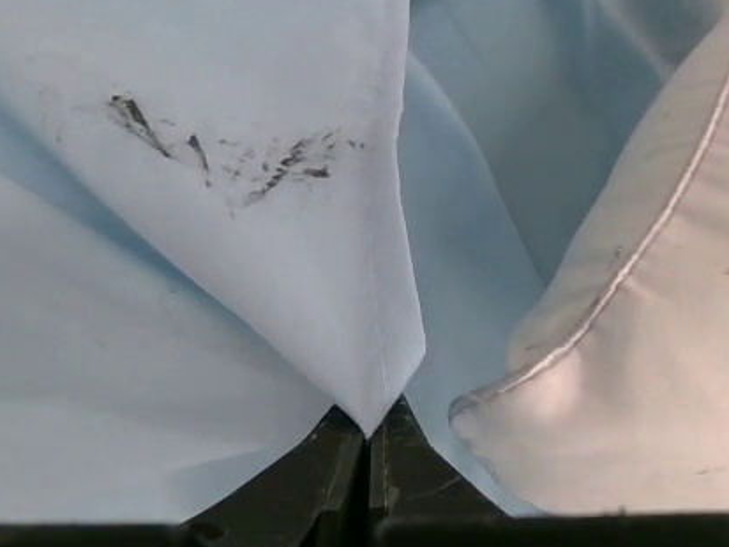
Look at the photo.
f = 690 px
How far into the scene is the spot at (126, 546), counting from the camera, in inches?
Depth: 1.3 inches.

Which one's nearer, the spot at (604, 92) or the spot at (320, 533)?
Should be the spot at (320, 533).

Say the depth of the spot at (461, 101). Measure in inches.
It's about 11.5 inches away.

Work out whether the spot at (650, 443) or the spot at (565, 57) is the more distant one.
Farther: the spot at (565, 57)

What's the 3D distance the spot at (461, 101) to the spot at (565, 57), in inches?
Just about 2.2 inches.

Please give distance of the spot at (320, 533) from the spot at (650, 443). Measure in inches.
I'd say 4.7 inches.

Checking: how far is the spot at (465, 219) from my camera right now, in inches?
I'd say 11.0 inches.

